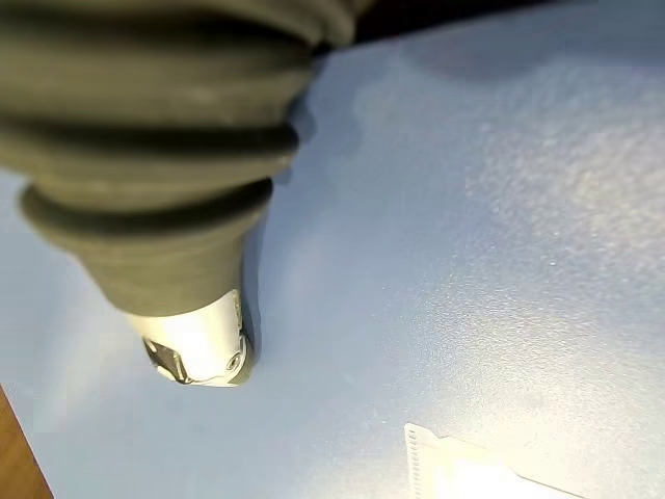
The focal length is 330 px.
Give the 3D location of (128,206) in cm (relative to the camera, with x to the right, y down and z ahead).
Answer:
(-4.2, -1.3, 7.2)

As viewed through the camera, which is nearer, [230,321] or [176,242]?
[176,242]

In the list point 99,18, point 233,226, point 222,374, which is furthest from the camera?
point 222,374

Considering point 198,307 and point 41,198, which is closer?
point 41,198

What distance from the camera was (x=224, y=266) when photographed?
0.387 ft

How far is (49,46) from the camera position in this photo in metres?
0.049

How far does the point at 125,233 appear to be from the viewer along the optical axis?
7.6 cm

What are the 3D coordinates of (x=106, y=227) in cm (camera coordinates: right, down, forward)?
(-4.9, -0.9, 7.6)

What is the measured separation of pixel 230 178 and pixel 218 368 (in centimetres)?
10.2

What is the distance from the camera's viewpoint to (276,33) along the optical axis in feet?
0.212

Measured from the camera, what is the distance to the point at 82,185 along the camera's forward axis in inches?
2.58

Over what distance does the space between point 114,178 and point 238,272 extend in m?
0.072

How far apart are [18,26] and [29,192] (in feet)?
0.129

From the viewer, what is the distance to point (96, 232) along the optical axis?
0.250 ft

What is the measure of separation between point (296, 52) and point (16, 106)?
0.053 meters

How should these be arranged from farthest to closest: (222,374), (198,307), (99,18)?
1. (222,374)
2. (198,307)
3. (99,18)

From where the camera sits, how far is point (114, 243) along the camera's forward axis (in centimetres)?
7.8

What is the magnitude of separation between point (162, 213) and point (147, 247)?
0.036ft

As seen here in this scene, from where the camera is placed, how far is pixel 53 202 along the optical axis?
0.243 ft

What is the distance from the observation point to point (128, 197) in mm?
69

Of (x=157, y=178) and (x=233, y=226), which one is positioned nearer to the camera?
(x=157, y=178)

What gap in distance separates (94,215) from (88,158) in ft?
0.063

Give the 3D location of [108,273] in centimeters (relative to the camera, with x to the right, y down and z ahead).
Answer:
(-6.4, 0.2, 10.1)
